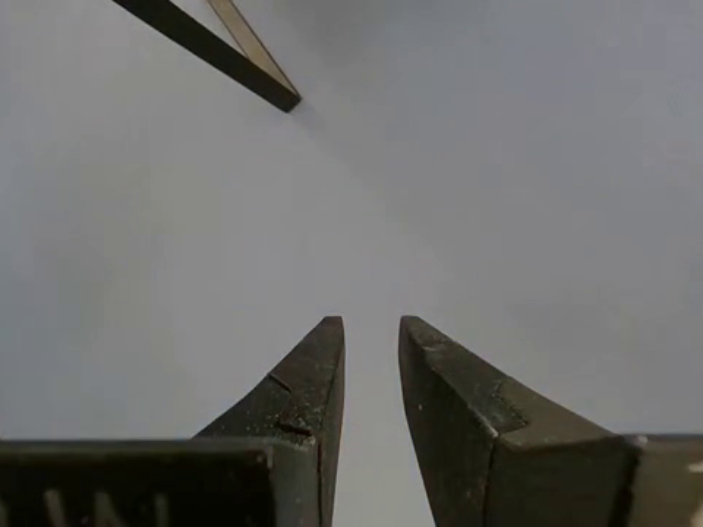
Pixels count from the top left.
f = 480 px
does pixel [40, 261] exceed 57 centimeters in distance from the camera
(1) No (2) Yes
(1)
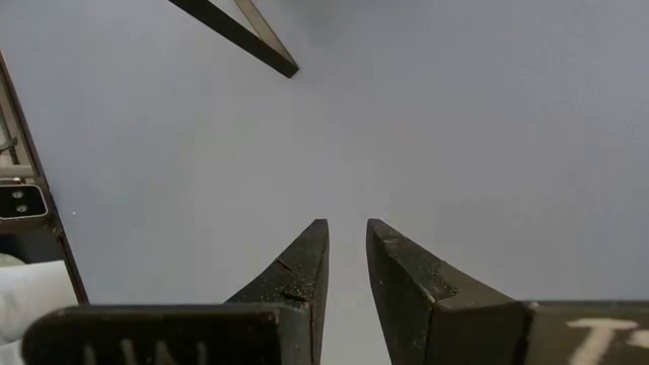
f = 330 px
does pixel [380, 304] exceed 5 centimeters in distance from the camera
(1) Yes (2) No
(1)
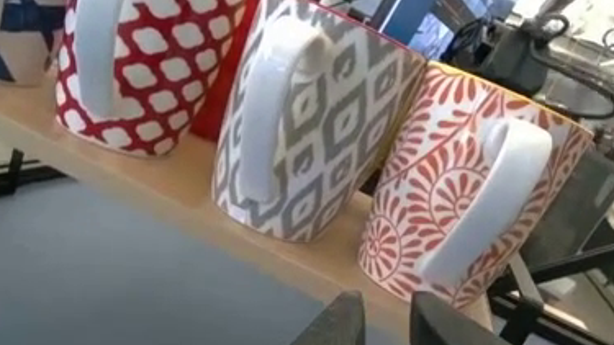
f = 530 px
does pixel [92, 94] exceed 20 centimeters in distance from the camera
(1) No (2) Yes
(2)
